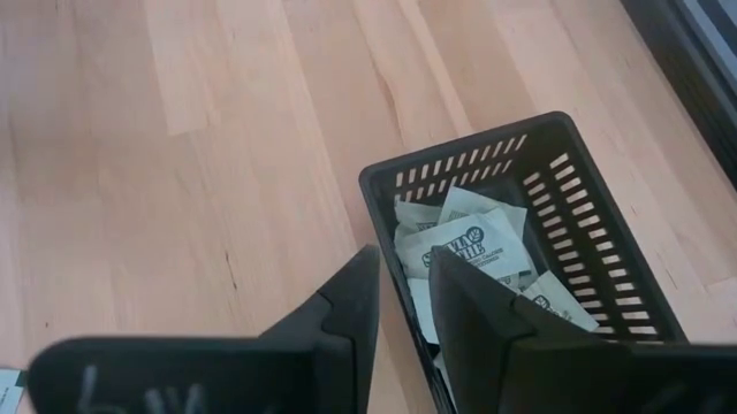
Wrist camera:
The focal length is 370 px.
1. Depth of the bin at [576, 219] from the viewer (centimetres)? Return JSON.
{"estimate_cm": 19.6}
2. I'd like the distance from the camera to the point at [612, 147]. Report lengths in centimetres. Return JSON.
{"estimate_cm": 24.2}
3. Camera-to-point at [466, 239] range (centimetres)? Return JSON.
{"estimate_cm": 18.5}
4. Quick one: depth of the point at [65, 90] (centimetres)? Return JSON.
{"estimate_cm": 24.5}
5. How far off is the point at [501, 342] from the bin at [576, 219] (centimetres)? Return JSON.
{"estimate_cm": 15.9}
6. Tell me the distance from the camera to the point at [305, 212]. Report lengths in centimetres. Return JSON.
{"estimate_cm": 22.7}
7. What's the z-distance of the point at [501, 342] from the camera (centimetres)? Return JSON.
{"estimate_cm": 6.4}
